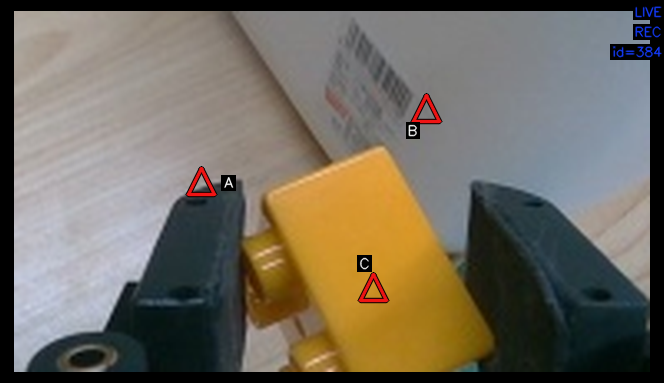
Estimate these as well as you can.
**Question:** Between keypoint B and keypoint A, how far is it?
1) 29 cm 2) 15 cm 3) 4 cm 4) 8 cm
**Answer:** 4

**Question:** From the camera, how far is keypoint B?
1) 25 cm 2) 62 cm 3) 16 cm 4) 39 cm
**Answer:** 3

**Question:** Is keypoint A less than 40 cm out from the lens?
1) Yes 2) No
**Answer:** 1

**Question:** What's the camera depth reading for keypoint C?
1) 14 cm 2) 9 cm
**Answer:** 2

